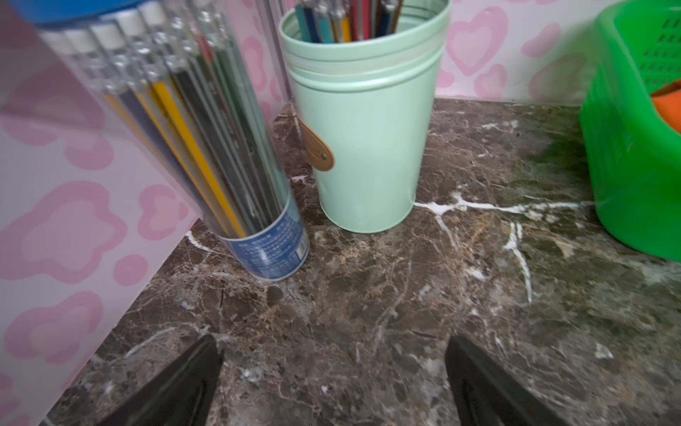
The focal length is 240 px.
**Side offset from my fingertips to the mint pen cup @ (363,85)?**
right: 1.5 cm

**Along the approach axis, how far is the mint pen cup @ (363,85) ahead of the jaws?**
~8.1 cm

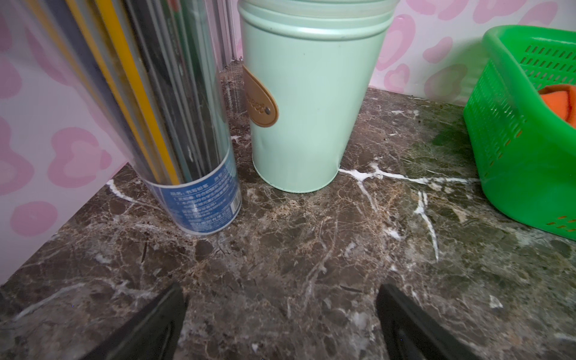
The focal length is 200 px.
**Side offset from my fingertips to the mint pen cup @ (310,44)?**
right: 1.5 cm

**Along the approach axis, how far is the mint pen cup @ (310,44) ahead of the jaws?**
~6.6 cm

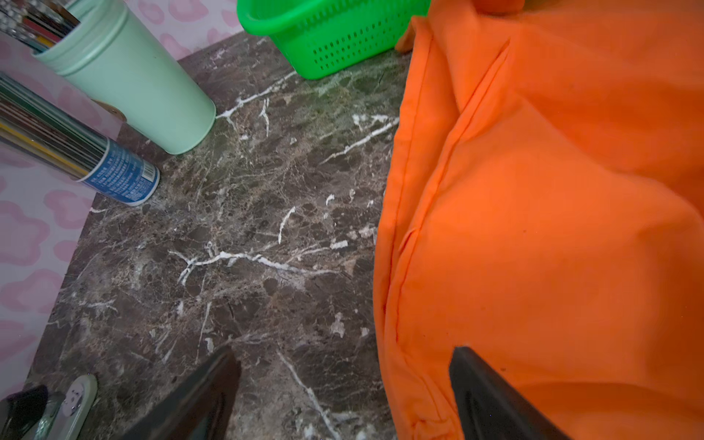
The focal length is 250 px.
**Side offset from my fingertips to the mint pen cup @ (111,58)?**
left: 25.4 cm

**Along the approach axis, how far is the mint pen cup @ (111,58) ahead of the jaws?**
~24.9 cm

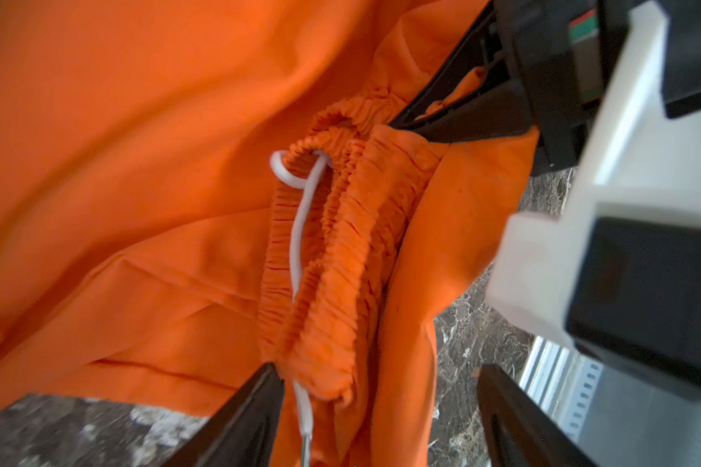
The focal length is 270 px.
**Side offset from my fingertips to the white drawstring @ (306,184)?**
left: 3.9 cm

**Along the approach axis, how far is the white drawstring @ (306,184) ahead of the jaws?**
~7.2 cm

